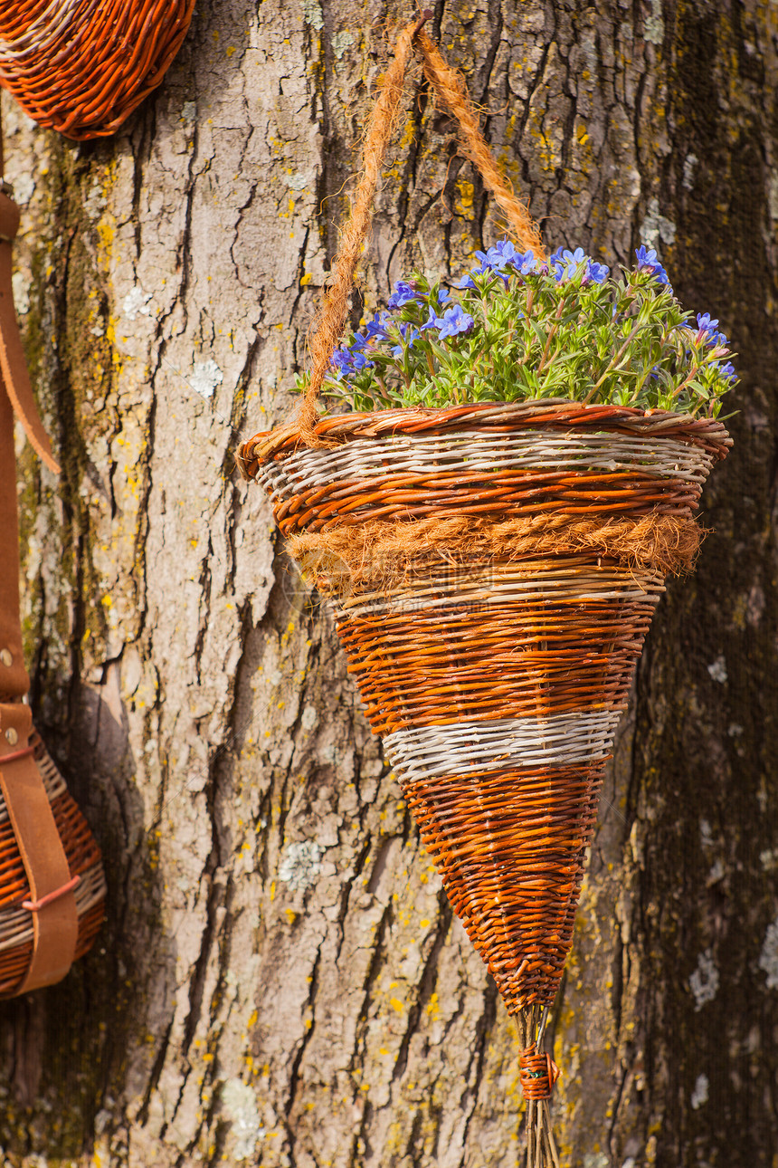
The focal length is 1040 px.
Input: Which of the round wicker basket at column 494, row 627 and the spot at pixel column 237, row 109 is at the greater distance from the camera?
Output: spot at pixel column 237, row 109
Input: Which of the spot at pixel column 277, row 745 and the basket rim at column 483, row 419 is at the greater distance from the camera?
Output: spot at pixel column 277, row 745
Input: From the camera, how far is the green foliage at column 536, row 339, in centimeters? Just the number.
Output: 65.4
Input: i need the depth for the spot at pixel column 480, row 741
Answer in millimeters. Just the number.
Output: 660
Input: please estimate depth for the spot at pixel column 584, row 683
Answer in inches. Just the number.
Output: 26.3
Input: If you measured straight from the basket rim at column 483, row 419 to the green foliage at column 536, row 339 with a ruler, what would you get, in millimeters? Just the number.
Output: 79
